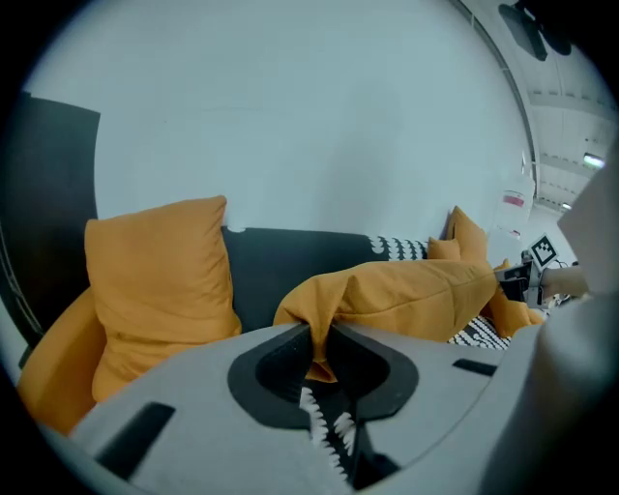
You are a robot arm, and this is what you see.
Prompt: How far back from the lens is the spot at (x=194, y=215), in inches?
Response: ~9.1 inches

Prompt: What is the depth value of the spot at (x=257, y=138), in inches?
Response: ~10.9 inches

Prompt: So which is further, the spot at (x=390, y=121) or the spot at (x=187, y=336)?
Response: the spot at (x=390, y=121)

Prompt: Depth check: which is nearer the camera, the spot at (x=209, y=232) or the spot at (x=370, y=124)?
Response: the spot at (x=209, y=232)

